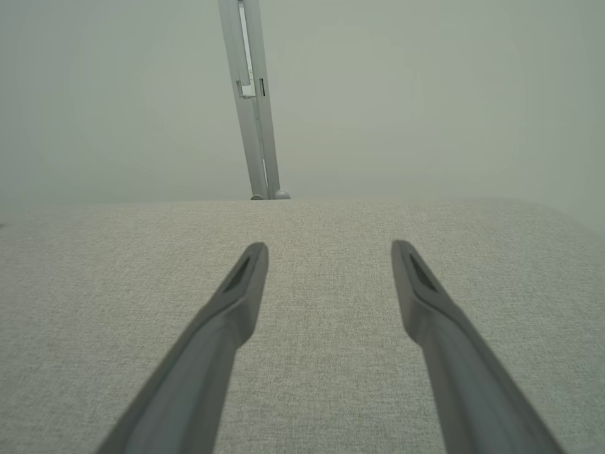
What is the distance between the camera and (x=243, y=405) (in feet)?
0.638

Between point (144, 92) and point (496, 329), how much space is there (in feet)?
2.166

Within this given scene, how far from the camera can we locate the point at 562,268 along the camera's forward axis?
28.4cm

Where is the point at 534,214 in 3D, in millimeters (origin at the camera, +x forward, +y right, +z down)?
(371, 291, -16)

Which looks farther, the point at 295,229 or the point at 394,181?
the point at 394,181

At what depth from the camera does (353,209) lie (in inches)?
15.75

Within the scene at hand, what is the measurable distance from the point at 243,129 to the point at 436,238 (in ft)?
1.424

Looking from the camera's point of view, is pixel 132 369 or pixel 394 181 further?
pixel 394 181

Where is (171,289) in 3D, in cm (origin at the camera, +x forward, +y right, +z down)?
(28.9, -12.0, 5.7)

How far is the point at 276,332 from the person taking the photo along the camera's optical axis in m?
0.237

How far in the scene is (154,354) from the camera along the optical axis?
227 mm

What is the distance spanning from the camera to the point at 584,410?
0.176 m

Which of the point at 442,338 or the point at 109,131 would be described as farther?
the point at 109,131

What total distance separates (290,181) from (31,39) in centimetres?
53.7

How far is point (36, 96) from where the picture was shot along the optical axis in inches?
23.69

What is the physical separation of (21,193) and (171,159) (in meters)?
0.380

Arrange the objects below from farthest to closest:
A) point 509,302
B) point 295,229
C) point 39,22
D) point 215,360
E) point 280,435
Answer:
point 39,22, point 295,229, point 509,302, point 280,435, point 215,360

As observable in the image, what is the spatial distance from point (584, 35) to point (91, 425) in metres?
0.812

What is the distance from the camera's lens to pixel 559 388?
18.8cm

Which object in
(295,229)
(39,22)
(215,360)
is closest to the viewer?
(215,360)

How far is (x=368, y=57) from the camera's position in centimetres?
54.2

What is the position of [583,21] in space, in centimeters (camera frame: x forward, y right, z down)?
(47.2, 47.1, -34.6)

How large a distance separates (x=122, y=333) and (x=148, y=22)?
0.533m
